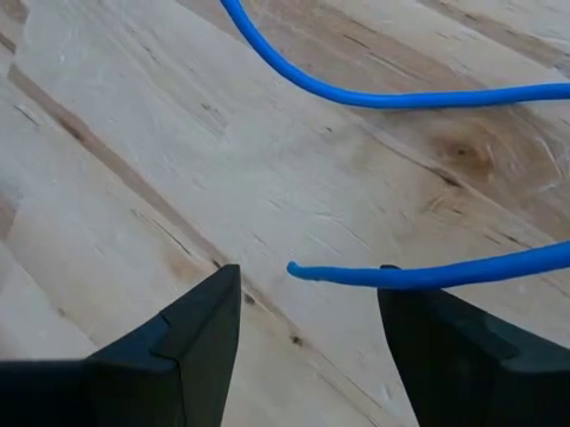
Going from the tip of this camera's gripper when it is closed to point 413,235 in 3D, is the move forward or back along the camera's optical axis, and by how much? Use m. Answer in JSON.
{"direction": "forward", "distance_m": 0.029}

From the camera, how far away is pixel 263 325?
6.50 inches

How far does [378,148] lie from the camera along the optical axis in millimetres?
141

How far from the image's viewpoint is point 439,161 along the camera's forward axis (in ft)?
0.436

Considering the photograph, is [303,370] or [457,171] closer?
[457,171]

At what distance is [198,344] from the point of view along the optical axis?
6.5 centimetres

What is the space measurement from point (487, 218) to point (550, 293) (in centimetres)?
3.0

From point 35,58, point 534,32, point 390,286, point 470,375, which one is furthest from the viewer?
point 35,58

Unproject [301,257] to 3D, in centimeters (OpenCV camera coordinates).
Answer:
(0.6, 1.8, 15.6)

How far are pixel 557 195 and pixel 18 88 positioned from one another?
0.861 feet

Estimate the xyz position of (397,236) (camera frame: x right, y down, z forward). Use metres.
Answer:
(0.041, 0.008, 0.141)

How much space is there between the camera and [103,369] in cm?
3.8

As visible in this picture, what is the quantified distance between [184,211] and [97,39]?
0.323 ft

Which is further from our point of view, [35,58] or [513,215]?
[35,58]

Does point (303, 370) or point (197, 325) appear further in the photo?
point (303, 370)

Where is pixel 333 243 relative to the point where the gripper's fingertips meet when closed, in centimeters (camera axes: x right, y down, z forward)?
(1.1, -0.7, 4.1)

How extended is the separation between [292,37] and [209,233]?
0.291 feet

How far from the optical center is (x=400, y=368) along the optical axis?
90 mm

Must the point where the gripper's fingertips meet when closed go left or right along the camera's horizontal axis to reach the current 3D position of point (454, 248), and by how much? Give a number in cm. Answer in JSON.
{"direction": "right", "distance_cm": 5.1}

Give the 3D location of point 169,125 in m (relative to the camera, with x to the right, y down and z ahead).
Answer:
(-0.053, -0.041, 0.175)

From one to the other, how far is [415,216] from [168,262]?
114 millimetres

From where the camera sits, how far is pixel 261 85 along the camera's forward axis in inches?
6.14

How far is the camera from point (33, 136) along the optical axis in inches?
8.31

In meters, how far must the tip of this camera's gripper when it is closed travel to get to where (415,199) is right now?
0.053

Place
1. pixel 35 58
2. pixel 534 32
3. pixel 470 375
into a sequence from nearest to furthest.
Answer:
pixel 470 375 → pixel 534 32 → pixel 35 58

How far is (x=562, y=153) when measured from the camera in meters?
0.120

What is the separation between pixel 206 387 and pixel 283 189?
9.7 cm
